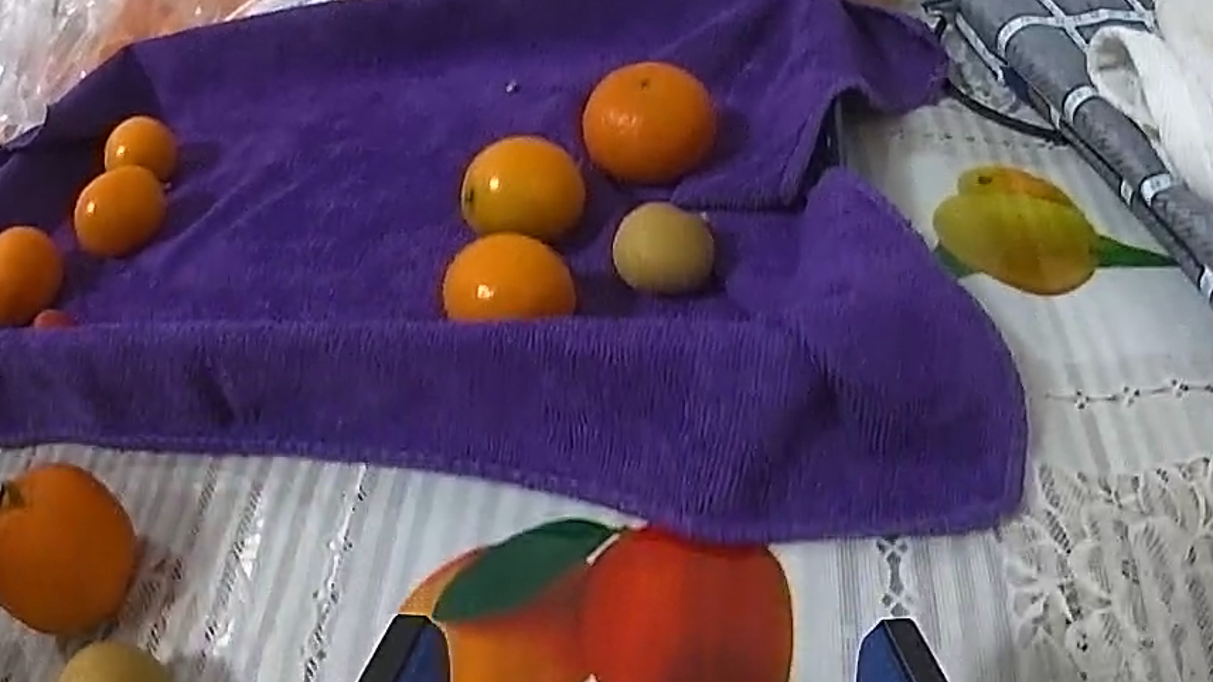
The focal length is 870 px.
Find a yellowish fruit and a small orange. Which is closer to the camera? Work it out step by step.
Yellowish fruit: pixel (663, 251), depth: about 21.7 cm
Small orange: pixel (647, 123), depth: about 24.6 cm
Depths: 21.7 < 24.6
Closer to the camera: yellowish fruit
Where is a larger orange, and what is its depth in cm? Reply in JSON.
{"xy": [57, 551], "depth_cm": 16.2}
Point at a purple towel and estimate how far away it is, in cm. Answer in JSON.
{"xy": [835, 391], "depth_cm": 17.0}
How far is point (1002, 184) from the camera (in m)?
0.257
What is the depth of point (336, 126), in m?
0.314
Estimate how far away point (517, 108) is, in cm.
30.1
